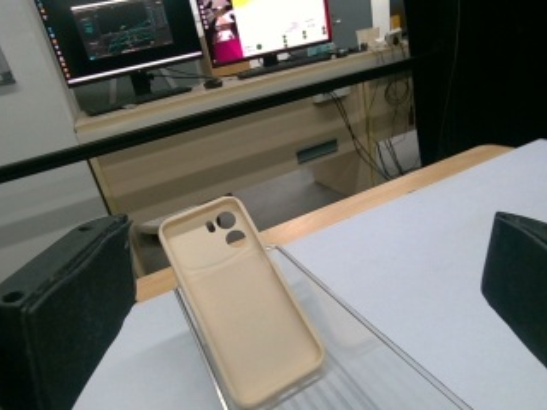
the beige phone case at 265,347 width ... 3.1 in
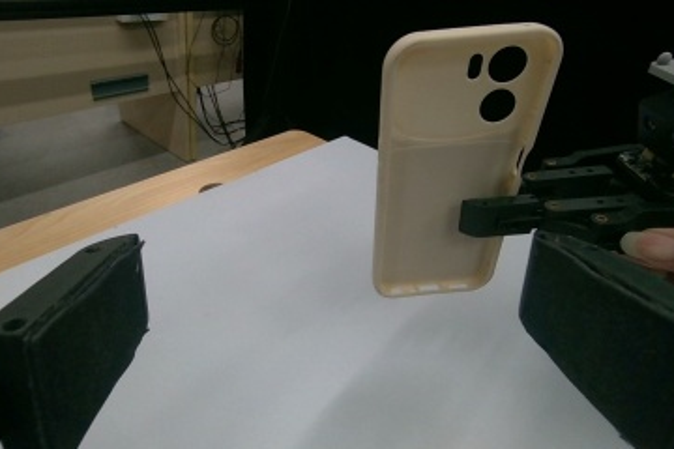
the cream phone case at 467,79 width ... 3.3 in
